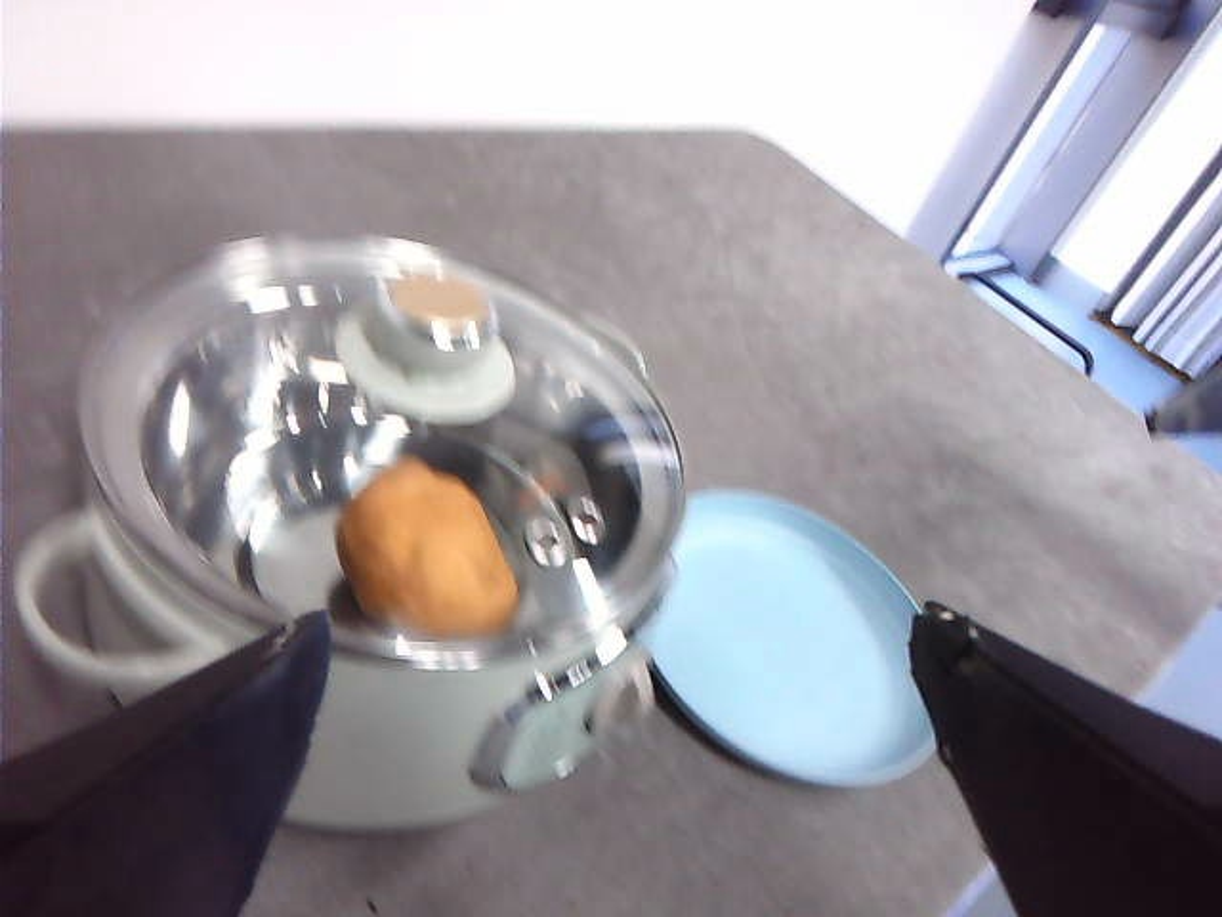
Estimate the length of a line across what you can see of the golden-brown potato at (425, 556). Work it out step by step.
True span: about 6.6 cm
Edge pixels: (353, 593), (491, 524)
Span in the image = sqrt((491 - 353)^2 + (593 - 524)^2) = 154 px
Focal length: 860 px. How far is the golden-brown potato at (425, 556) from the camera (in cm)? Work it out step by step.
Distance from the camera = focal length * true span / span in the image = 860 * 6.6 / 154 = 36.9 cm
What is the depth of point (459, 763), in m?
0.33
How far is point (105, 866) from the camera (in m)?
0.08
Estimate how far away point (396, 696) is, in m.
0.29
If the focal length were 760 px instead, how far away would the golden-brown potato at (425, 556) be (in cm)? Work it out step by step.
Distance from the camera = focal length * true span / span in the image = 760 * 6.6 / 154 = 32.6 cm
